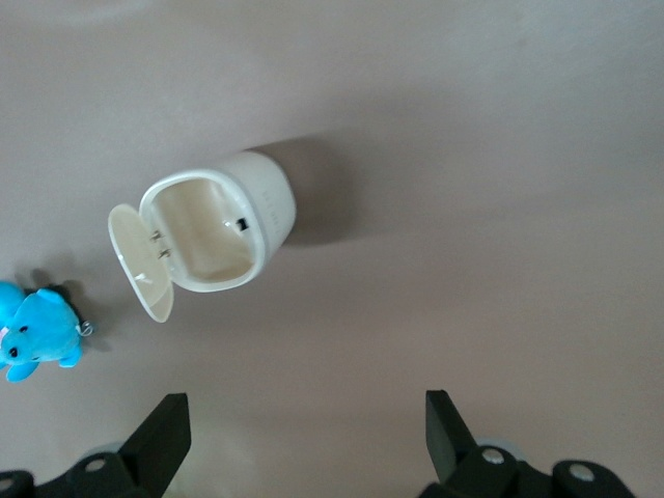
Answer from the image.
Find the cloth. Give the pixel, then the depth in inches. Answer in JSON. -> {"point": null, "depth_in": null}
Find the distance between point (x=376, y=419) and the camera. In inches, please. Answer in JSON. -> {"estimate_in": 25.4}
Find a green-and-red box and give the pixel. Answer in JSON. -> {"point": null}
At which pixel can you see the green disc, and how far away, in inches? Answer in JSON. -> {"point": null, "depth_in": null}
camera to point (x=608, y=316) distance pls
In inches, please. Answer in JSON. -> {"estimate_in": 19.1}
